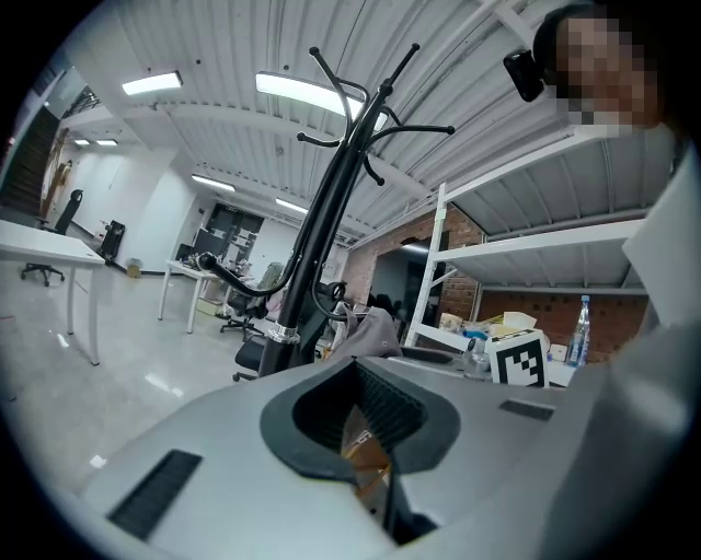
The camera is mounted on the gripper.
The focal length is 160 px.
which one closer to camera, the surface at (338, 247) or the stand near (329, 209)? stand near (329, 209)
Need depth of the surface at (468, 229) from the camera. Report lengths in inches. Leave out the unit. 54.8
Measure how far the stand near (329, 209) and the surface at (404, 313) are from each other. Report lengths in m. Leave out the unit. 1.332
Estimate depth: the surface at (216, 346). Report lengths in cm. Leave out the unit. 152.2
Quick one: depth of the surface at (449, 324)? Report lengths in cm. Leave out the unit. 78.1
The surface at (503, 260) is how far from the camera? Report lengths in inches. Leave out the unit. 23.7
